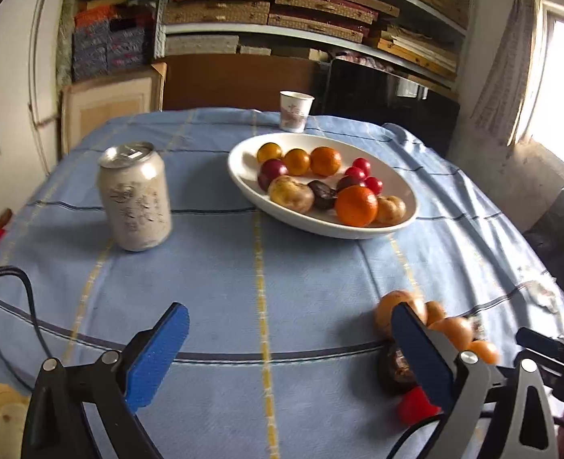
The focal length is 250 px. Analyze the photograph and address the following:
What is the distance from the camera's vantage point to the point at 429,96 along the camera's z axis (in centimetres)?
119.1

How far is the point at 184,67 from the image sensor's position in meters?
1.028

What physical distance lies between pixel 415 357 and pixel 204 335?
0.142m

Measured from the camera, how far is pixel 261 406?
0.426 feet

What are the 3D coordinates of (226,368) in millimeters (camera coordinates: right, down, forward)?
(-39, 94, 148)

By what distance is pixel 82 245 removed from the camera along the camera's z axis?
7.91 inches

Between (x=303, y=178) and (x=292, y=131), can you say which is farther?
(x=292, y=131)

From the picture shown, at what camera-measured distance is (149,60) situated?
98.9cm

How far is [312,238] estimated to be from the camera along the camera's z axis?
0.260m

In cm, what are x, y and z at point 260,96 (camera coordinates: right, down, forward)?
(-11.9, -71.1, 119.6)

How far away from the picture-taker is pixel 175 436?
0.102 metres

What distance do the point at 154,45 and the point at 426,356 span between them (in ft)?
4.979

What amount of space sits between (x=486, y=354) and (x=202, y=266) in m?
0.262

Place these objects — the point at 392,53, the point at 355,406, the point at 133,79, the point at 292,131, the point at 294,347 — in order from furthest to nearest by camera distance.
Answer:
1. the point at 392,53
2. the point at 133,79
3. the point at 292,131
4. the point at 294,347
5. the point at 355,406

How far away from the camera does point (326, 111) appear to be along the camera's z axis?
122.0 centimetres

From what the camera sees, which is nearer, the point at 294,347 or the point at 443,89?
the point at 294,347

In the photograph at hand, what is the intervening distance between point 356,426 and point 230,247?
0.188m
